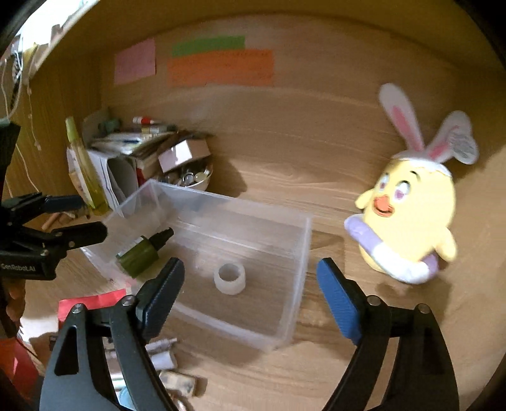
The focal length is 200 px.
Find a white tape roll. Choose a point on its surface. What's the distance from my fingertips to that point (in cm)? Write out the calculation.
Where the fingertips would meet: pixel (251, 264), depth ~ 12.9 cm
White tape roll: pixel (229, 276), depth ~ 23.3 cm
Ahead = object depth - fingertip depth = 23.3 - 12.9 = 10.4 cm
Right of the fingertips ~ -2.6 cm
Down from the fingertips ~ 4.5 cm
Straight-line distance = sqrt(ahead**2 + right**2 + down**2) = sqrt(10.4**2 + (-2.6)**2 + 4.5**2) = 11.6 cm
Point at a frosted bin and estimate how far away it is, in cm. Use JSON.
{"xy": [217, 230], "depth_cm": 30.8}
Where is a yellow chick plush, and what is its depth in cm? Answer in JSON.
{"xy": [403, 224], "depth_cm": 17.9}
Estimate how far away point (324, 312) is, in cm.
20.9
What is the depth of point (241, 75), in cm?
26.5
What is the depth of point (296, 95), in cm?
26.1
